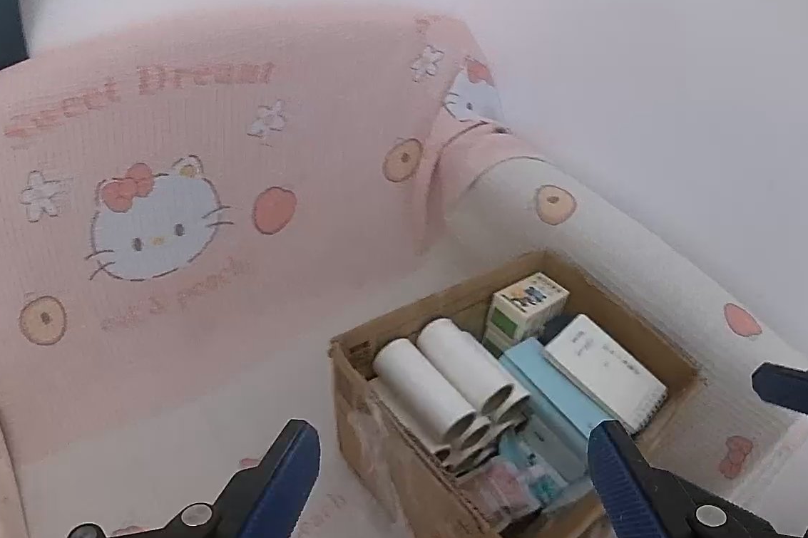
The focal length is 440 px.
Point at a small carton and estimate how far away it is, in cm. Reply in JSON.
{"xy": [530, 301], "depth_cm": 48.5}
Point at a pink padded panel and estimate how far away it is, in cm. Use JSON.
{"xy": [185, 180], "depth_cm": 40.7}
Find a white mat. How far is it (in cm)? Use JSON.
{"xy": [356, 522], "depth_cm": 42.6}
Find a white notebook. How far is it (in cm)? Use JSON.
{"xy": [605, 369], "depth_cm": 44.7}
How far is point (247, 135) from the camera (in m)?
0.44
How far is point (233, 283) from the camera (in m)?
0.51
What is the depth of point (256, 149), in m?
0.46
